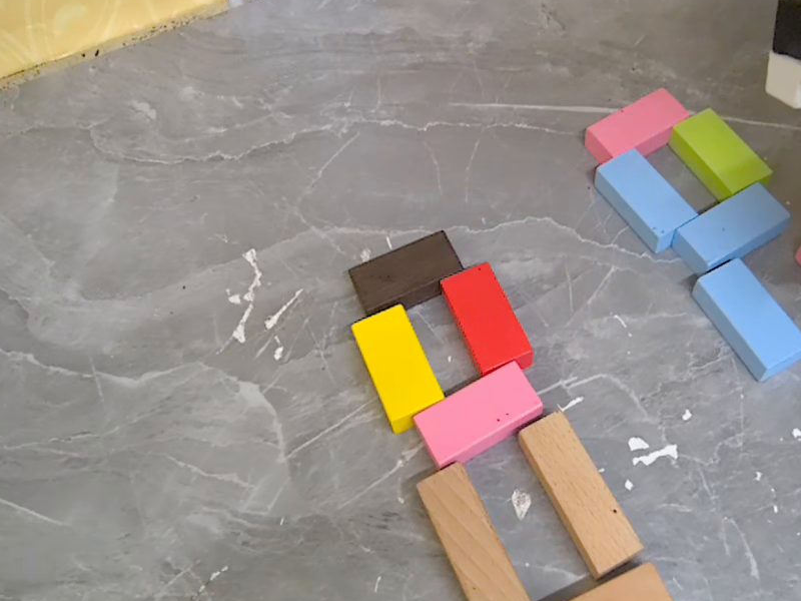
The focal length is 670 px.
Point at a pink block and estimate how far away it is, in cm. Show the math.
Location: (632, 120)
Opposite edges: (592, 156), (683, 107)
Span in the image = sqrt((683 - 592)**2 + (156 - 107)**2) = 103 px
True span ~ 6.5 cm
Distance from the camera = focal length * true span / span in the image = 670 * 6.5 / 103 = 42.3 cm
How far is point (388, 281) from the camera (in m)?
0.37
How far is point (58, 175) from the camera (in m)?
0.44
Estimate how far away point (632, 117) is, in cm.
41.7
